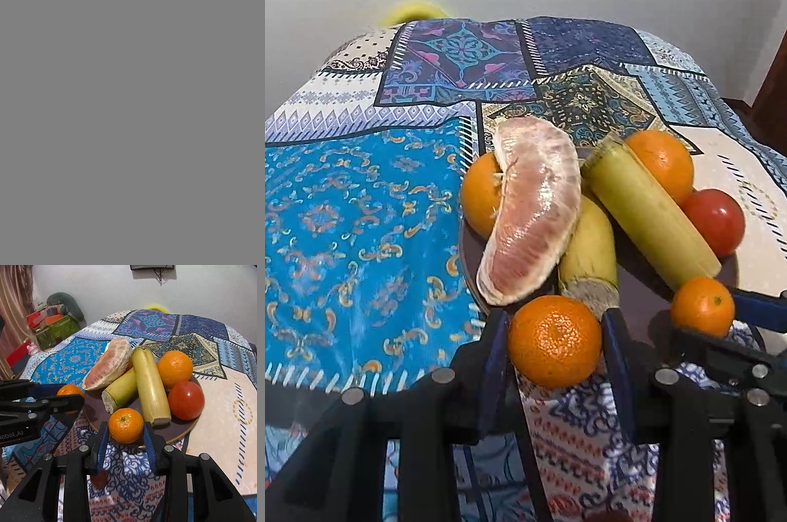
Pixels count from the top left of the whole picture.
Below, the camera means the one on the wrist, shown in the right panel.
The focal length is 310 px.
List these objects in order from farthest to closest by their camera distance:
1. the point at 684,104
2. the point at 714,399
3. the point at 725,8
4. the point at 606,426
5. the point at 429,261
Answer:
the point at 725,8 > the point at 684,104 > the point at 429,261 > the point at 606,426 > the point at 714,399

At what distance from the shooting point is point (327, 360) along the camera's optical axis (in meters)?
0.154

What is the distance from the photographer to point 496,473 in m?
0.133

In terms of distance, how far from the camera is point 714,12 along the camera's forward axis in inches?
39.25

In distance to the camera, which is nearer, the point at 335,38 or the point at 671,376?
the point at 671,376

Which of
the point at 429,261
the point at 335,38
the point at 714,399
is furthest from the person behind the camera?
the point at 335,38

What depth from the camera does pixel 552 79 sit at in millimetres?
355

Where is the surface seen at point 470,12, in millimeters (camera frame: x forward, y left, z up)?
(891, 239, 929)

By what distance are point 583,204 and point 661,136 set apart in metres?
0.078

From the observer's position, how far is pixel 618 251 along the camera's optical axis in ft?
0.680

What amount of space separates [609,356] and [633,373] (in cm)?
2.2

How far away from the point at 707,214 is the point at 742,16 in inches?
75.11

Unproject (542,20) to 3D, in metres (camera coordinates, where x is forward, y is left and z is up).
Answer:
(0.445, -0.019, 0.437)

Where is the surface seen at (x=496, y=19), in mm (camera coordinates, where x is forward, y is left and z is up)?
(939, 143, 929)

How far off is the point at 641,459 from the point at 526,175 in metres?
0.167

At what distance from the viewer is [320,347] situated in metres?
0.156

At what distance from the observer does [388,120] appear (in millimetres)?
285

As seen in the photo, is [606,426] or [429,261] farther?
[429,261]

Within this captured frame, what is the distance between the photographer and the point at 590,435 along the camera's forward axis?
0.144 meters

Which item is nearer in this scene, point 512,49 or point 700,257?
point 700,257

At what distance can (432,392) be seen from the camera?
2.99 inches

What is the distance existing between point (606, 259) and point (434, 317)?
0.102m

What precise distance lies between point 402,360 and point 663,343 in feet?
0.494
